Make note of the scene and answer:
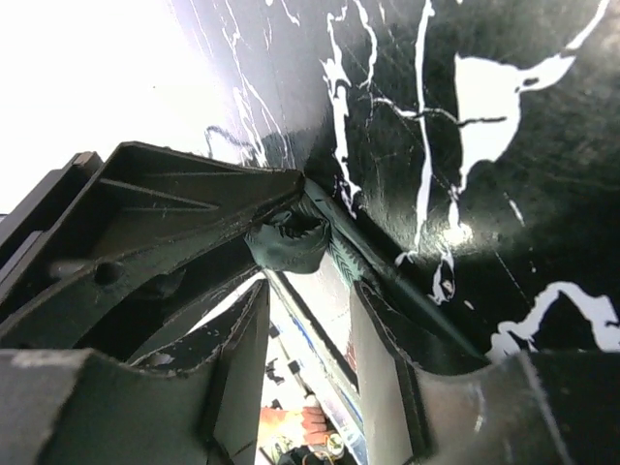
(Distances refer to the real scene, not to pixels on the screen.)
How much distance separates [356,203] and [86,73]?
695 mm

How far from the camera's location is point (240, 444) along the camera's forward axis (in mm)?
84

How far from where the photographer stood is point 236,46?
0.156 m

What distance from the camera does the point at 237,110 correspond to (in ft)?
0.686

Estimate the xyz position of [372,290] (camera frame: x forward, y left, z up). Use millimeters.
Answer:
(136, -21, -19)

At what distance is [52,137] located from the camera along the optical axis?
0.671 m

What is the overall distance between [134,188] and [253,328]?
85mm

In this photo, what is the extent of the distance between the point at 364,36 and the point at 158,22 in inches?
11.11

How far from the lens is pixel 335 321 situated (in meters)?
0.256

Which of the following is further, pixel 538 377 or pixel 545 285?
pixel 545 285

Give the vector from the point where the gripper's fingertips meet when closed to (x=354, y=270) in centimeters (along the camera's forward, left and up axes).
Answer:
(0.1, -1.8, 0.6)

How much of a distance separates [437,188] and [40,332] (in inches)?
4.77

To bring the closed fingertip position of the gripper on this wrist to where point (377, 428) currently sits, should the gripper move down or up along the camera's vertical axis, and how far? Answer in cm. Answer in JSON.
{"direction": "down", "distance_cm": 2.3}

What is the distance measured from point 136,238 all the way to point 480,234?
0.122 m

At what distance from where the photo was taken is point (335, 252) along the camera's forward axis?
0.536 ft

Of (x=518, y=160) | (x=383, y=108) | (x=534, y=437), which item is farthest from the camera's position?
(x=383, y=108)

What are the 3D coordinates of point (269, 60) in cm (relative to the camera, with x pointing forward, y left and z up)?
(13.2, 1.5, 6.2)

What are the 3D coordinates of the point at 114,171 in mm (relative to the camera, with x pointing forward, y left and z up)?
(155, 82, 27)

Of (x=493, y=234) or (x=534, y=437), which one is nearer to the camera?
(x=534, y=437)

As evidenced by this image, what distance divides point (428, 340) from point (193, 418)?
0.175ft

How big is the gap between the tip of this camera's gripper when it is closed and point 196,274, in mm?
53

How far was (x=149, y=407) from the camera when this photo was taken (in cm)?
4.6

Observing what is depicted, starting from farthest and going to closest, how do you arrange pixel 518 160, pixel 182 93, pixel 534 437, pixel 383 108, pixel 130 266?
pixel 182 93 → pixel 130 266 → pixel 383 108 → pixel 518 160 → pixel 534 437

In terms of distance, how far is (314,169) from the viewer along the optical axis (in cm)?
14.6

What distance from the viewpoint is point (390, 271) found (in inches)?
4.89

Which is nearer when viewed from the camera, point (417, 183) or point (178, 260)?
point (417, 183)

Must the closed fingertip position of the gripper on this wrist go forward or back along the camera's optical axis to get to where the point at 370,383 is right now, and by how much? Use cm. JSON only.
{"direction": "back", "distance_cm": 5.8}
